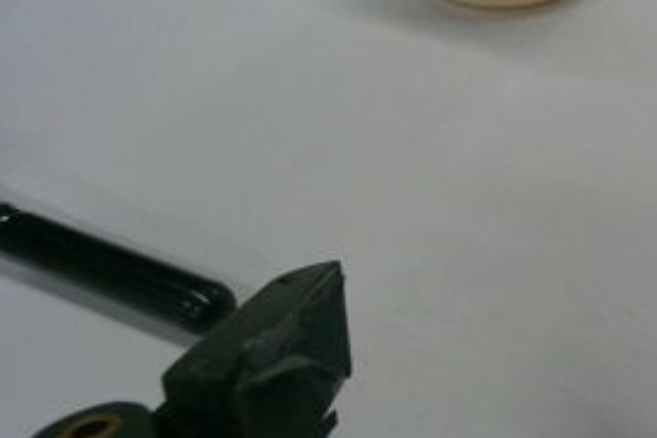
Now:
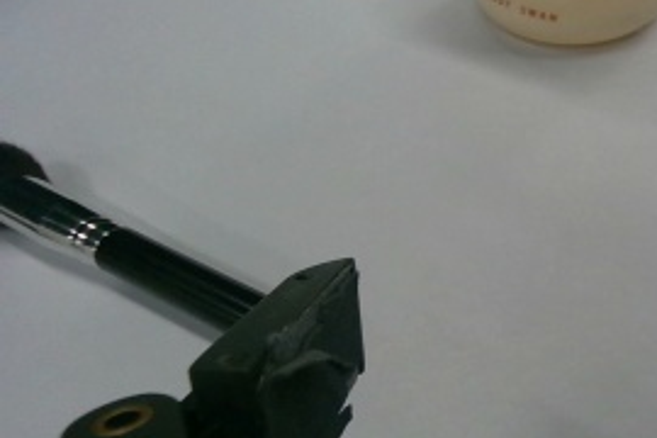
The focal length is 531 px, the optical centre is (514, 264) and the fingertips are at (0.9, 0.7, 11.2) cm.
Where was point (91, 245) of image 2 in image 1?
out of view
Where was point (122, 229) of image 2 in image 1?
[28, 215]
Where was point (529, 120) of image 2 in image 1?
[468, 84]
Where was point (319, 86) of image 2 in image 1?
[248, 62]
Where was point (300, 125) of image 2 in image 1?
[230, 103]
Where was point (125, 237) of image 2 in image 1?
[28, 221]
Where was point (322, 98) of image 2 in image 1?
[252, 74]
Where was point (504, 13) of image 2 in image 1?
out of view
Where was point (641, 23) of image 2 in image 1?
out of view
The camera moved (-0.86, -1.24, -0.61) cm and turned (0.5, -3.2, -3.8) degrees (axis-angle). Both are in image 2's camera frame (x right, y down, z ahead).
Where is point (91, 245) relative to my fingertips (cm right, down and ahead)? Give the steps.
Same point in image 1: out of view, so can't triangulate
Estimated depth ≈ 17.5 cm
Right of the camera ≈ -14.1 cm
Down from the camera ≈ -0.6 cm
Offset = (right, down, depth) - fingertips = (-14.1, -0.6, 17.5) - (0.9, 0.7, 11.2) = (-15.0, -1.3, 6.3) cm
Between the fingers? no
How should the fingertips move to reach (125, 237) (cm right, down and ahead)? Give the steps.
Same point in image 1: (28, 221)
Lens distortion: small
With the camera's turn undone = (28, 221) rotated by (-0.5, 3.2, 3.8) degrees = (84, 198)
Parallax in x = 84 - 125 = -41 px
Pixels from centre = 84 - 514 = -430 px
Depth = (focal length · move right - pixels from centre · move ahead) / parallax = (531 · (-0.86) - (-430) · (-0.61)) / (-41) = (-456.66 - 262.3) / (-41) = -718.96 / (-41) = 17.5 cm
Right of the camera ≈ -13.0 cm
Down from the camera ≈ -0.9 cm
Offset = (right, down, depth) - fingertips = (-13.0, -0.9, 17.5) - (0.9, 0.7, 11.2) = (-13.9, -1.6, 6.3) cm
Between the fingers? no
